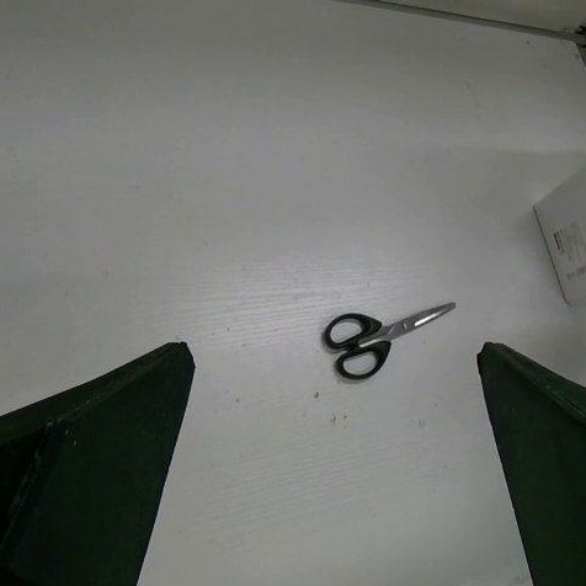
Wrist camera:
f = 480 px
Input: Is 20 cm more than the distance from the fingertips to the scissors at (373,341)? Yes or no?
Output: No.
